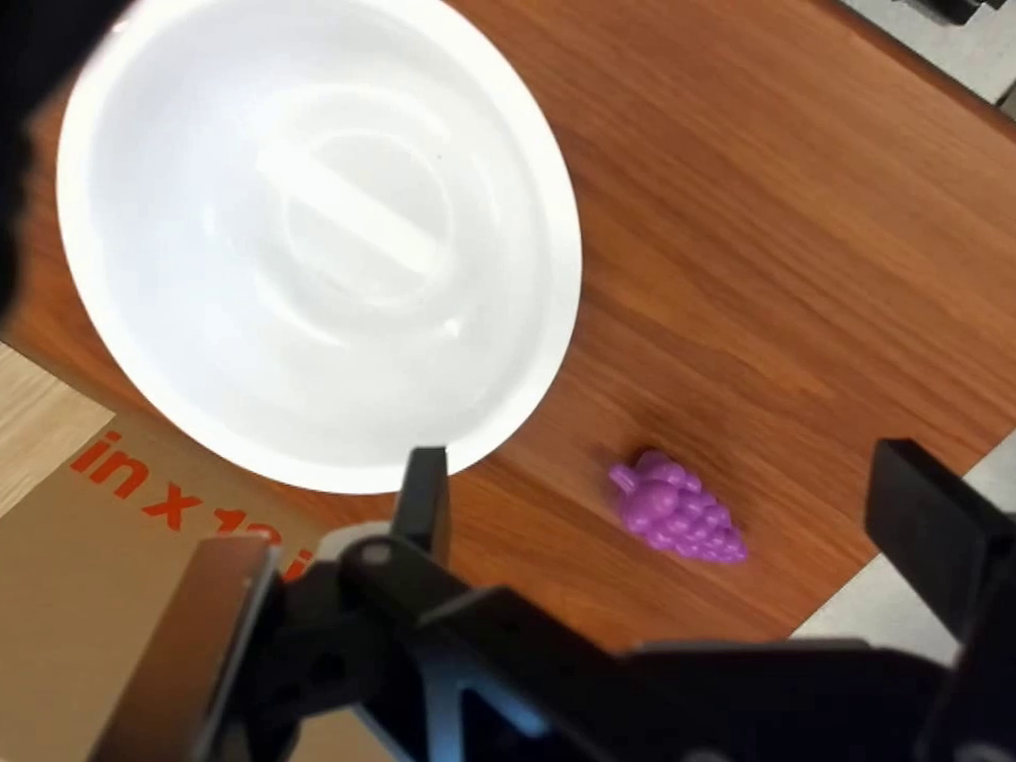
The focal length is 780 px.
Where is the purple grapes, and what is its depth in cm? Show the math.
Position in the image: (677, 513)
Edge pixels: (646, 544), (704, 487)
Size in the image = √((704 − 646)² + (544 − 487)²) = 81 px
True size ≈ 3.9 cm
Depth = focal length × true size / size in the image = 780 × 3.9 / 81 = 37.6 cm
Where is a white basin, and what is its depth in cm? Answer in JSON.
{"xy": [325, 255], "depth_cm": 36.9}
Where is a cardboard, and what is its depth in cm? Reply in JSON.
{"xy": [83, 593], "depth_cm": 36.6}
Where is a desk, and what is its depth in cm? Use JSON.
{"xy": [802, 286], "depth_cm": 33.9}
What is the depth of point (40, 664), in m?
0.336
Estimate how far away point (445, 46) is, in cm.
27.8
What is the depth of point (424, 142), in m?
0.338
